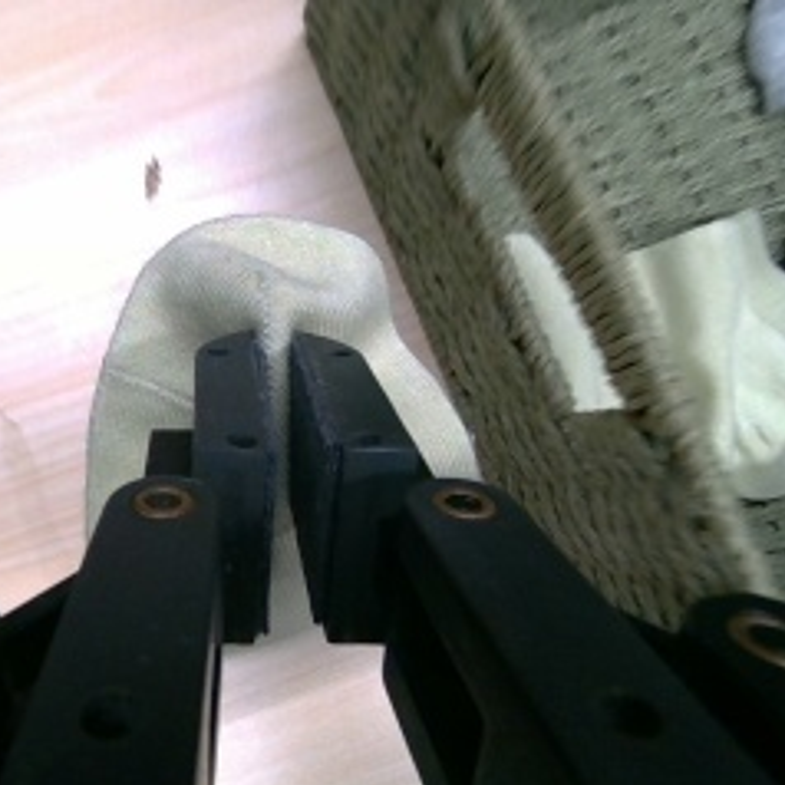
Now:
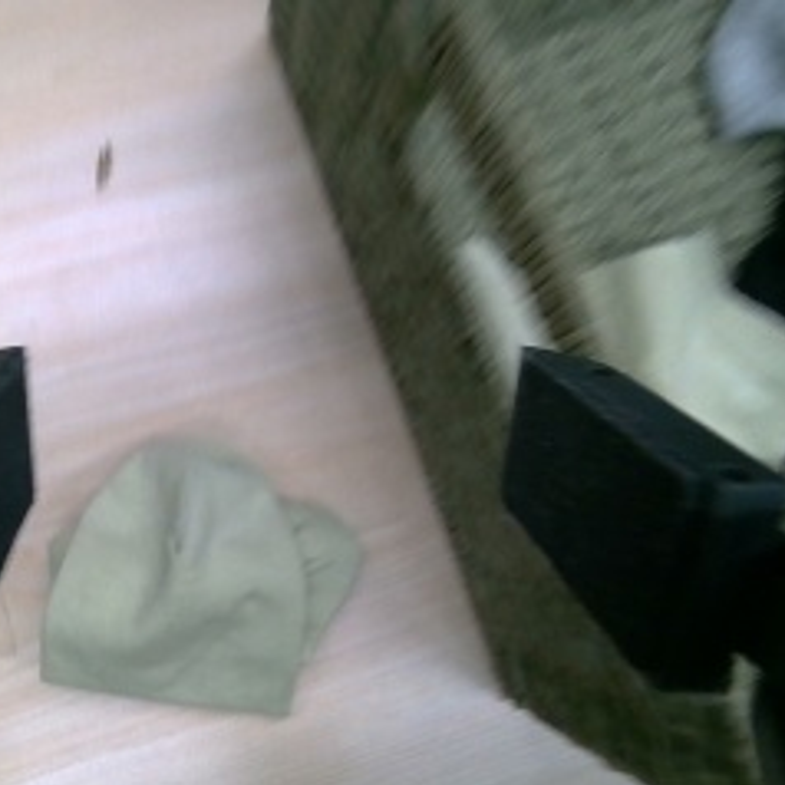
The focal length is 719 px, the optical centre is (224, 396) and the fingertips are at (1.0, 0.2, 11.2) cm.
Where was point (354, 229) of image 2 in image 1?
[398, 227]
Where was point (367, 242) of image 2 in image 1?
[413, 240]
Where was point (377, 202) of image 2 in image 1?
[423, 204]
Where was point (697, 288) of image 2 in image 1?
[742, 268]
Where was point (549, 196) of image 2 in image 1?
[589, 180]
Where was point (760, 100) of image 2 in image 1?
out of view
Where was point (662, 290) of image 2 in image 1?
[707, 272]
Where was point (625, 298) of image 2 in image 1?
[670, 281]
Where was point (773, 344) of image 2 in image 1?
out of view
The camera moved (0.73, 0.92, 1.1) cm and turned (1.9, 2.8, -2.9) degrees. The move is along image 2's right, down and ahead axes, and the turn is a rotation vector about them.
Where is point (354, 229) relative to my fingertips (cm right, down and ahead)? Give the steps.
Same point in image 1: (398, 227)
Lens distortion: small
With the camera's turn undone = (398, 227) rotated by (-1.9, -2.8, 2.9) degrees = (368, 262)
Disparity in y = 262 - 229 = 33 px
Pixels from centre = 262 - 396 = -134 px
Depth = (focal length * move down - pixels from centre * move ahead) / disparity = (719 * 0.92 - (-134) * 1.1) / 33 = (661.48 - (-147.4)) / 33 = 808.88 / 33 = 24.5 cm
Right of the camera = (x - centre x) * depth / focal length = (354 - 224) * 24.5 / 719 = 4.4 cm
Down from the camera = (y - centre y) * depth / focal length = (229 - 396) * 24.5 / 719 = -5.7 cm
From the fingertips = (right, down, depth) - fingertips = (4.4, -5.7, 24.5) - (1.0, 0.2, 11.2) = (3.4, -5.9, 13.3) cm
Would the fingertips close on that exact spot? no
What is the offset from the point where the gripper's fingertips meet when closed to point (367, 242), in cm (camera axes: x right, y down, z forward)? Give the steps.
Same point in image 1: (413, 240)
Lens distortion: small
With the camera's turn undone = (413, 240) rotated by (-1.9, -2.8, 2.9) degrees = (382, 275)
Disparity in y = 275 - 242 = 33 px
Pixels from centre = 275 - 396 = -121 px
Depth = (focal length * move down - pixels from centre * move ahead) / disparity = (719 * 0.92 - (-121) * 1.1) / 33 = (661.48 - (-133.1)) / 33 = 794.58 / 33 = 24.1 cm
Right of the camera = (x - centre x) * depth / focal length = (367 - 224) * 24.1 / 719 = 4.8 cm
Down from the camera = (y - centre y) * depth / focal length = (242 - 396) * 24.1 / 719 = -5.2 cm
From the fingertips = (right, down, depth) - fingertips = (4.8, -5.2, 24.1) - (1.0, 0.2, 11.2) = (3.8, -5.4, 12.9) cm
Would the fingertips close on that exact spot? no
